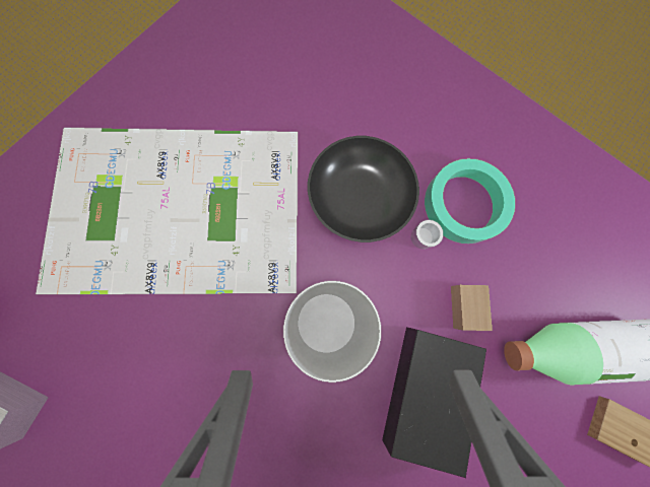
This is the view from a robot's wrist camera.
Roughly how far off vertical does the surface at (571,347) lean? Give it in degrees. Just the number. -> 56
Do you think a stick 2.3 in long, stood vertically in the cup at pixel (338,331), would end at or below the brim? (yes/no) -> Yes.
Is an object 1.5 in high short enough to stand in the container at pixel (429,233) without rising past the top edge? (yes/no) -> No.
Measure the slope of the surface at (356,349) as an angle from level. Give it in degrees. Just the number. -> 86
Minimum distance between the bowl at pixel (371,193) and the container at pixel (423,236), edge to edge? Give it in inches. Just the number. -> 0.6
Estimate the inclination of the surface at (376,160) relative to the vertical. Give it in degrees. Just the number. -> 50
